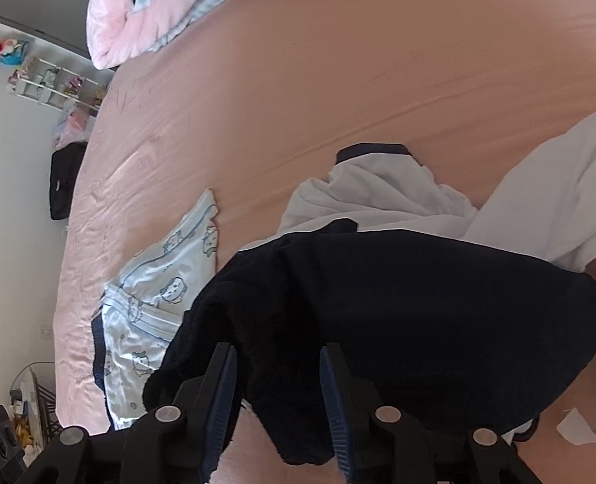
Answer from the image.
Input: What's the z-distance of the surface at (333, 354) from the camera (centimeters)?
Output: The camera is 10 centimeters from the surface at (333, 354).
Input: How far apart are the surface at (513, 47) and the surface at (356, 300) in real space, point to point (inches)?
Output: approx 11 inches
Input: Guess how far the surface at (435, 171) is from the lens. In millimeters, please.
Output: 233 millimeters from the camera.
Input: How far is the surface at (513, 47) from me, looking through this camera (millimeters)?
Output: Maybe 207 millimeters.
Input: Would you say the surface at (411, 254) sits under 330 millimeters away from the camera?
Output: yes
